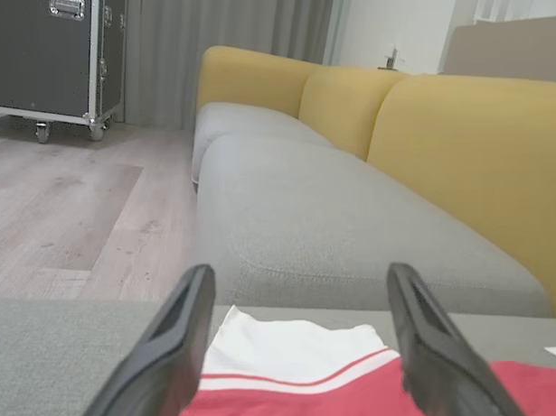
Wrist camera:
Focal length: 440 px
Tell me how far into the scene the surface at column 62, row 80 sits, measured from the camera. ~2.31 m.
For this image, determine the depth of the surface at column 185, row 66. ~3.43 m.
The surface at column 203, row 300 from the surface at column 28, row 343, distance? ~0.28 m.
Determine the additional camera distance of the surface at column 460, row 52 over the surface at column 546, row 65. ~0.45 m.
